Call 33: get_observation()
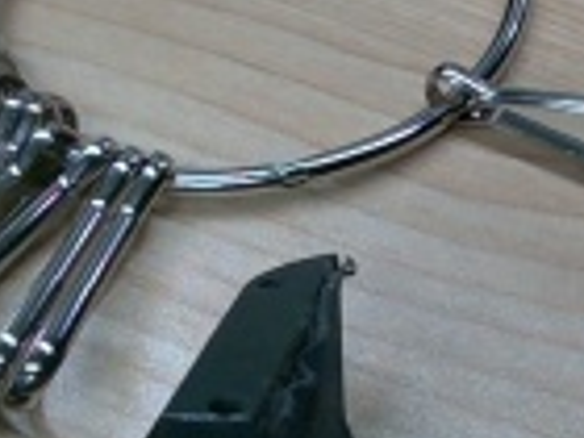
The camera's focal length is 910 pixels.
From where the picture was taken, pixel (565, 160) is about 127mm away.
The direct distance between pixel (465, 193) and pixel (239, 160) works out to 33mm.
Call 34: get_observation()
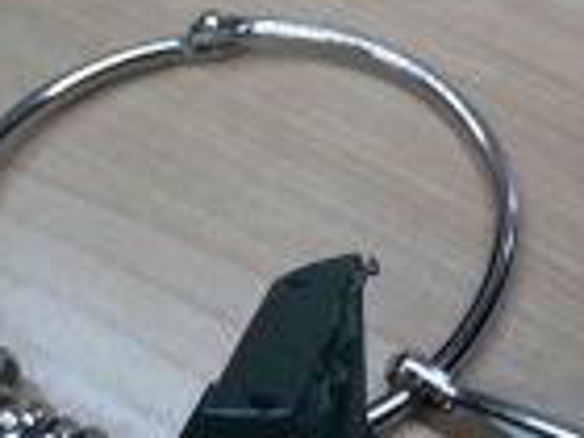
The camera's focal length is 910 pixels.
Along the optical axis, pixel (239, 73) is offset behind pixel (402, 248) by 28mm.
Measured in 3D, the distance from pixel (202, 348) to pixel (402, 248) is 33mm.
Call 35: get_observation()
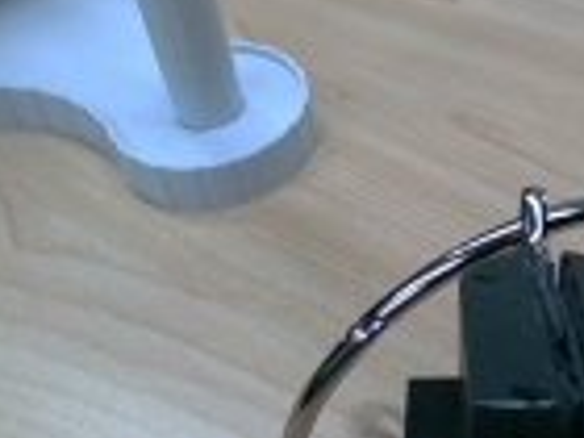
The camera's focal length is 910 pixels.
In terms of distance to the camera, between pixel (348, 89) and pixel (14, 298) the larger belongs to pixel (348, 89).
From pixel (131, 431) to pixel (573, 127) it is 148mm.
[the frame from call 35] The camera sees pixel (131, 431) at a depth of 214mm.
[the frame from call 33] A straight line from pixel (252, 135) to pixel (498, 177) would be 37mm long.
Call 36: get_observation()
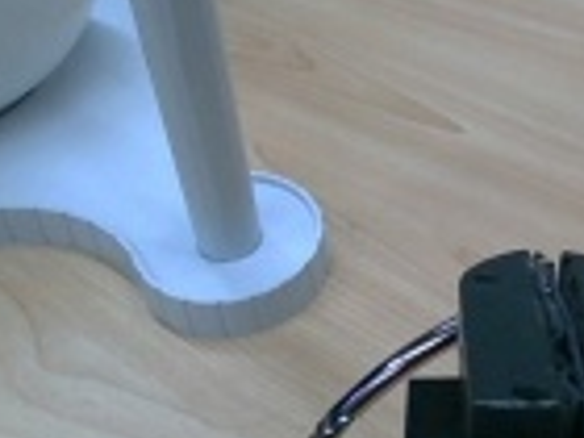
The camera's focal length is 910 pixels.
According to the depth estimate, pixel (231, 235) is 276mm from the camera.
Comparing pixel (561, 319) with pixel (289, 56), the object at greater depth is pixel (289, 56).
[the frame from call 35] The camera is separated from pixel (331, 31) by 314mm.
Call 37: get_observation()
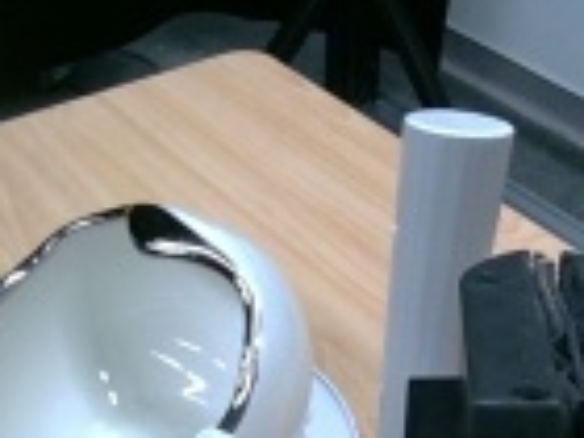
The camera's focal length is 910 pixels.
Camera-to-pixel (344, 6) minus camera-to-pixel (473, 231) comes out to 1608mm.
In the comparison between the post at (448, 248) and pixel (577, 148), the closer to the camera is the post at (448, 248).
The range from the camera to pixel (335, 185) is 605mm.
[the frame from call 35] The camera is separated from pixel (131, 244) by 258mm.
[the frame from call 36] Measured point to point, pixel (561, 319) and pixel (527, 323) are 8mm apart.
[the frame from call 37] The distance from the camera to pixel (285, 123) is 667mm.
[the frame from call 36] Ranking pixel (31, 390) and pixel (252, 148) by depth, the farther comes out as pixel (252, 148).
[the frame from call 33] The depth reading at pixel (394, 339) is 116mm.
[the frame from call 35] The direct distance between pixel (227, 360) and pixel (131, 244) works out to 52mm.
